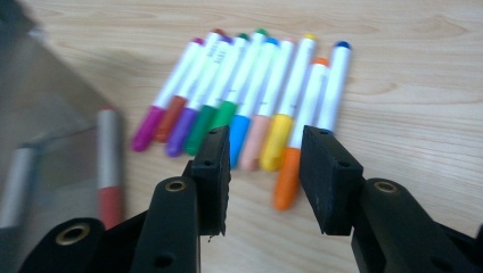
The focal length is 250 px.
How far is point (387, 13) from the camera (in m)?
0.232
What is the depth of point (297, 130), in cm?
19.6
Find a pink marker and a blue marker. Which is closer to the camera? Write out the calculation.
Pink marker: at (141, 139), depth ≈ 23.1 cm
Blue marker: at (240, 122), depth ≈ 21.0 cm
Comparison: 21.0 < 23.1
Answer: blue marker
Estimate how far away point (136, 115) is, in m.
0.262
